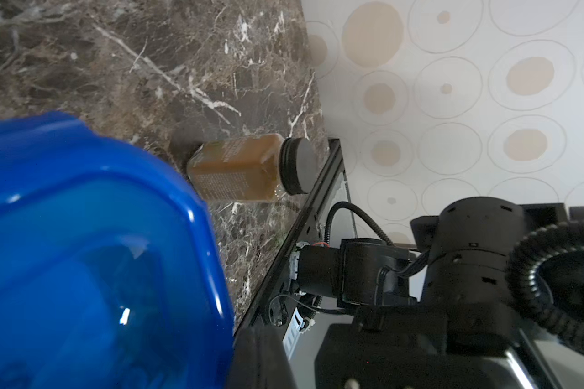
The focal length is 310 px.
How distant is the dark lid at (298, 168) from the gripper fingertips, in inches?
6

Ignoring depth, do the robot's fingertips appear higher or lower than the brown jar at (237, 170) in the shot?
lower

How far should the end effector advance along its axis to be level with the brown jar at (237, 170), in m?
0.16

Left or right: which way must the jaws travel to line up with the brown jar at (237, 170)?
left

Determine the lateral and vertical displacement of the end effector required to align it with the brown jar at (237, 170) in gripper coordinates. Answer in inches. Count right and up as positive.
[-1, -1]

